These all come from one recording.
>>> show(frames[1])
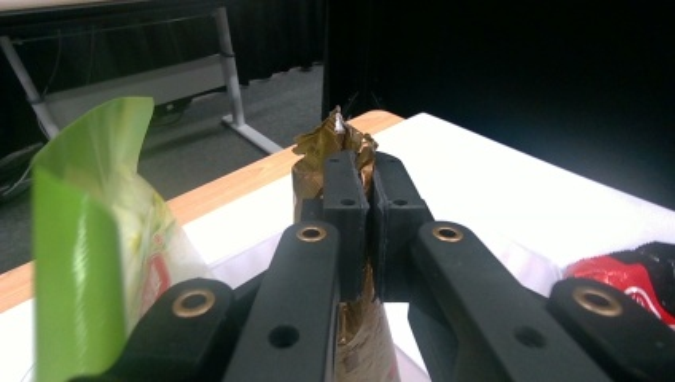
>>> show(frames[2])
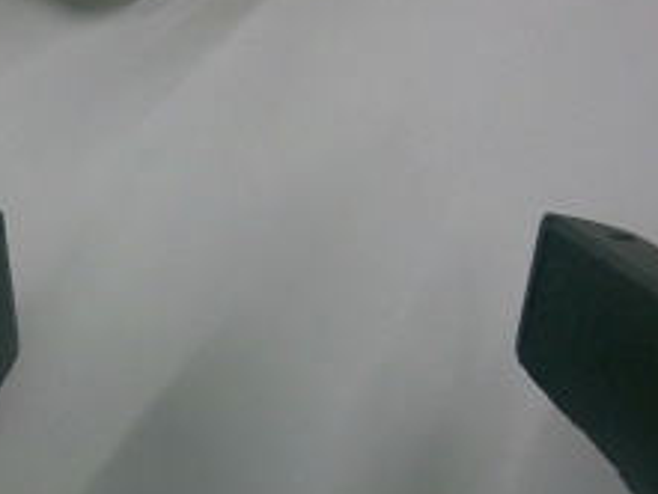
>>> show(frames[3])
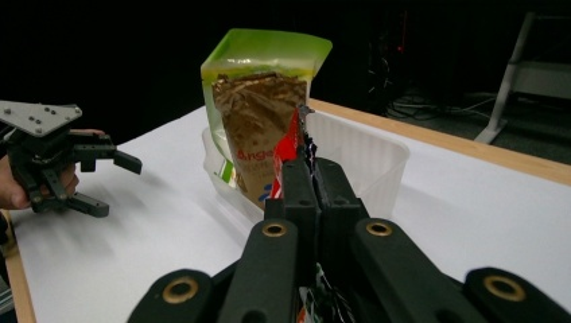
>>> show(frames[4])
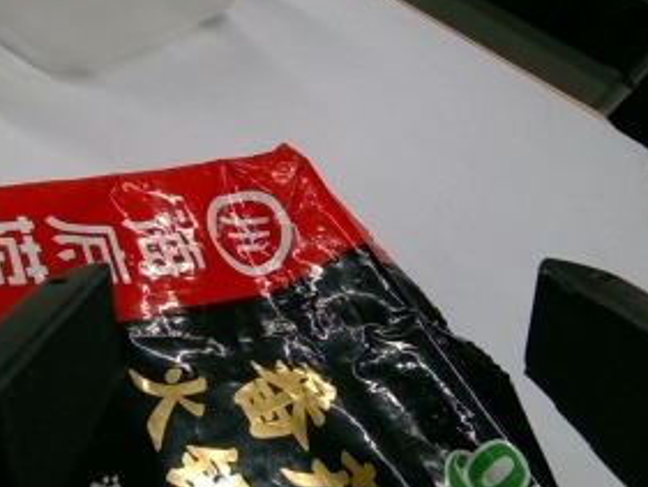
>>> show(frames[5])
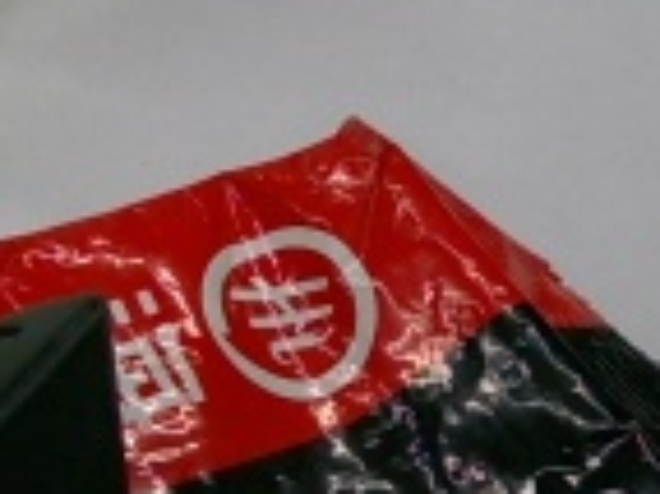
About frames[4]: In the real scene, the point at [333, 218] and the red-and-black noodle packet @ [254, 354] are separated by 0.048 m, point to point.
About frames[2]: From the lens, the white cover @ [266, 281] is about 0.138 m away.
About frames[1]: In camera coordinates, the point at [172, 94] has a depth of 1.542 m.
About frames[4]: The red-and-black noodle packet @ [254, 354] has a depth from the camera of 0.123 m.
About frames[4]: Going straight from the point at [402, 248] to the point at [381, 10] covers 0.236 m.
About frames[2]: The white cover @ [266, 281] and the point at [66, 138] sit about 0.066 m from each other.
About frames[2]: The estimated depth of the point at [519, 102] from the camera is 0.172 m.
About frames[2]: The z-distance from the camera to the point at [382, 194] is 0.153 m.
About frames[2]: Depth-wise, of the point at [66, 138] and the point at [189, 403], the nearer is the point at [189, 403].
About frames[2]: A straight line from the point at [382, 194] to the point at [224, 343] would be 0.052 m long.
